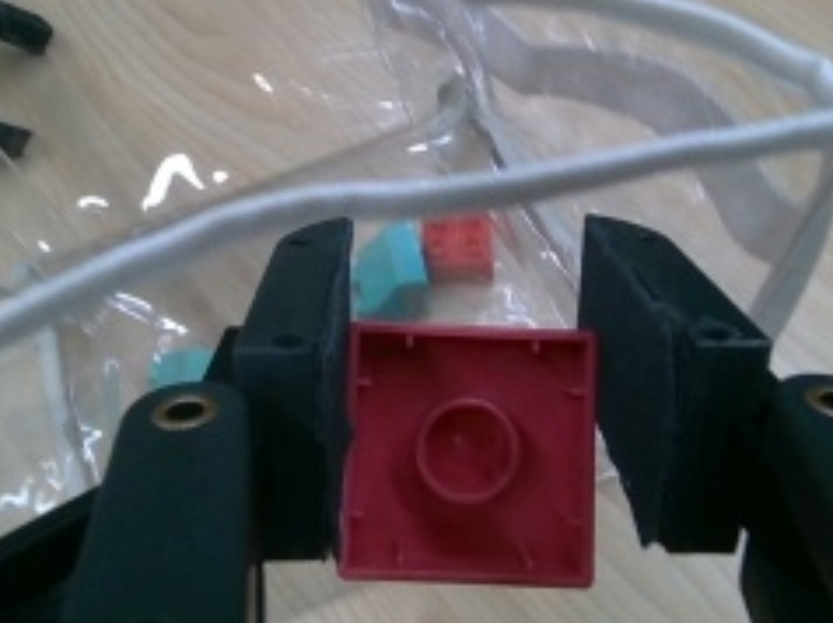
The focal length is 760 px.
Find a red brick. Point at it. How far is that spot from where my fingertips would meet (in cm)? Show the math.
Where the fingertips would meet: at (464, 268), depth: about 11.2 cm
Red brick: at (463, 456), depth: about 8.8 cm
Forward = object depth - fingertip depth = 8.8 - 11.2 = -2.4 cm
Right of the fingertips: about -0.2 cm
Down from the fingertips: about 2.0 cm
Straight-line distance = sqrt(forward^2 + right^2 + down^2) = sqrt((-2.4)^2 + (-0.2)^2 + 2.0^2) = 3.1 cm
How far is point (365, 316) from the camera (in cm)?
33.4
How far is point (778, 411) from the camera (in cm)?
6.8
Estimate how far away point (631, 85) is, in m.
0.220
